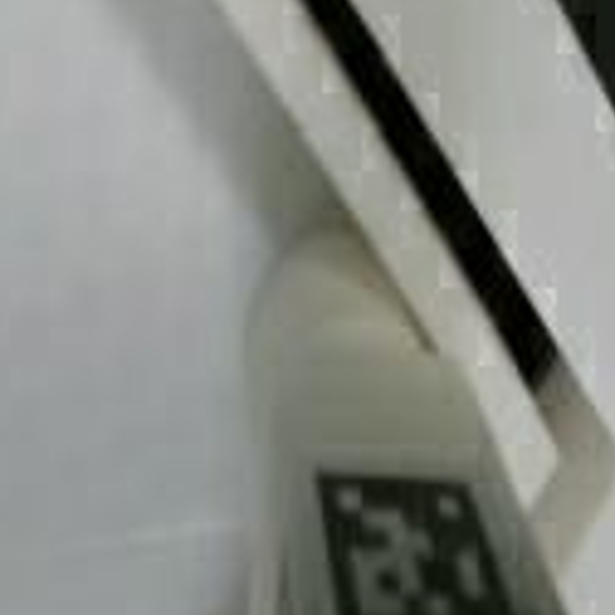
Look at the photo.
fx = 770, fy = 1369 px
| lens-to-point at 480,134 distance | 0.111 m. |
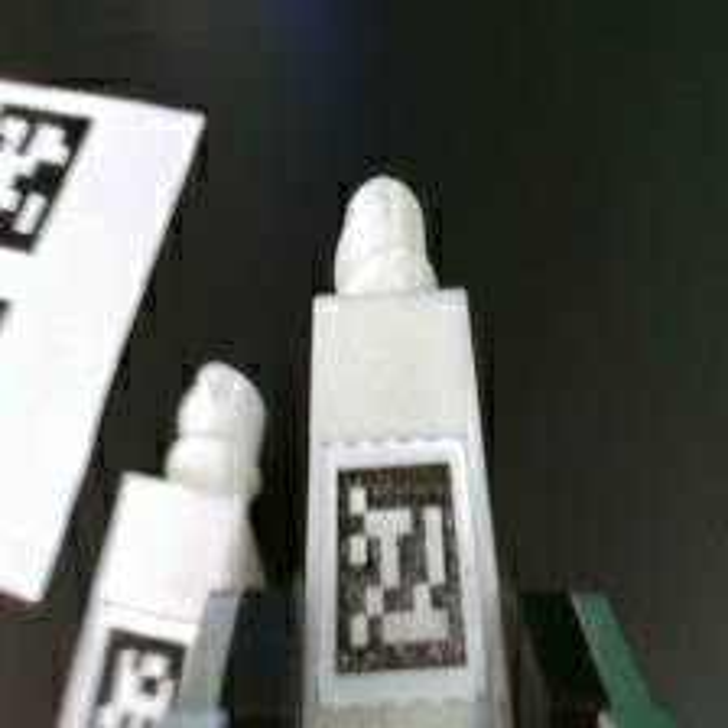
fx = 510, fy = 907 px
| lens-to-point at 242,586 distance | 0.125 m. |
